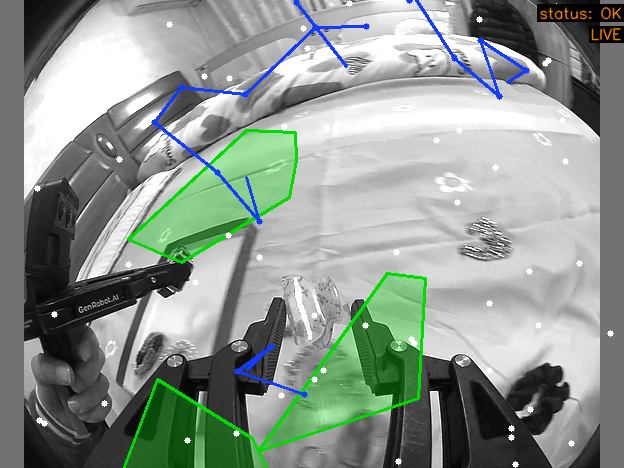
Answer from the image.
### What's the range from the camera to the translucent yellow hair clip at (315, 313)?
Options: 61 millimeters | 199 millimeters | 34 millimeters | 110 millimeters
110 millimeters

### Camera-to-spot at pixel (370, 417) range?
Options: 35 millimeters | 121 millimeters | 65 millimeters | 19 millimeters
121 millimeters

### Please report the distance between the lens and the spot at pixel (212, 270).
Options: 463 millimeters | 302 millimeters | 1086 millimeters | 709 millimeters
302 millimeters

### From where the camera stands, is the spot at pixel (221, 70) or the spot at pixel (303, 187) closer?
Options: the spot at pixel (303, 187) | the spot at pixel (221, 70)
the spot at pixel (303, 187)

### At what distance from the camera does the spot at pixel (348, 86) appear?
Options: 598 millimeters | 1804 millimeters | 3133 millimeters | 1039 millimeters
598 millimeters

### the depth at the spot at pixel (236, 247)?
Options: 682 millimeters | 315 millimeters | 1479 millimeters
315 millimeters

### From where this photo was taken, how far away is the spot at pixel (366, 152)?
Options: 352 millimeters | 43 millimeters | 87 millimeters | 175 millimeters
352 millimeters

